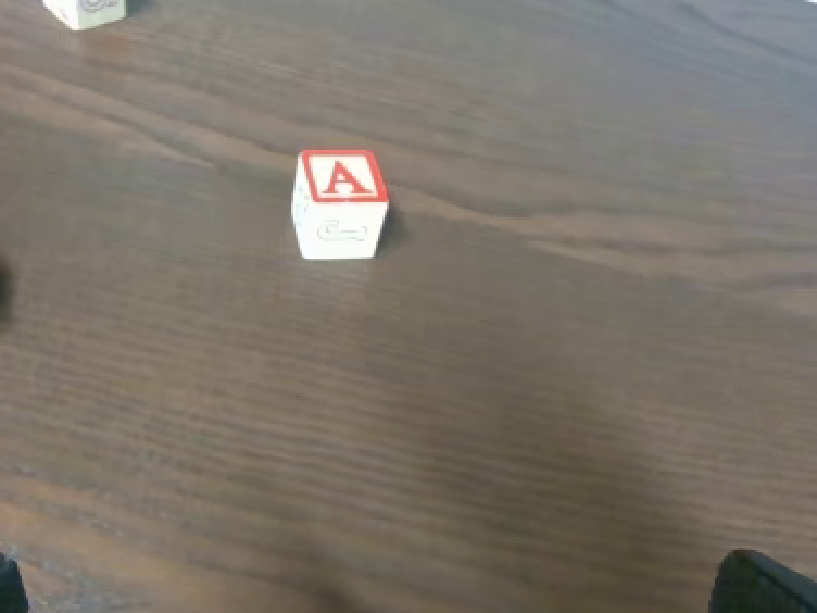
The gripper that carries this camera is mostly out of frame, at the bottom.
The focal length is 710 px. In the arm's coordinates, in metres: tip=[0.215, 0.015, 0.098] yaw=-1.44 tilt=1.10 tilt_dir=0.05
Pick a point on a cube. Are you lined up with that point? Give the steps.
Cube: at (337, 190)
Spot straight below the gripper: below the picture
Error right in the picture ~ 0.003 m
Error up in the picture ~ 0.174 m
Picture right, in the arm's axes = (cos(yaw), sin(yaw)) = (cos(-1.44), sin(-1.44)) = (0.130, -0.991)
Picture up, in the arm's axes = (-sin(yaw), cos(yaw)) = (0.991, 0.130)
Move = error right * picture right + error up * picture up = 0.003 * (0.130, -0.991) + 0.174 * (0.991, 0.130) = (0.173, 0.020) m
Target = tip + move = (0.215, 0.015) + (0.173, 0.020) = (0.388, 0.035) m
Distance to move = sqrt(0.173**2 + 0.020**2) = 0.174 m
Lined up (within 0.02 m)? 0.174 >= 0.02, so no
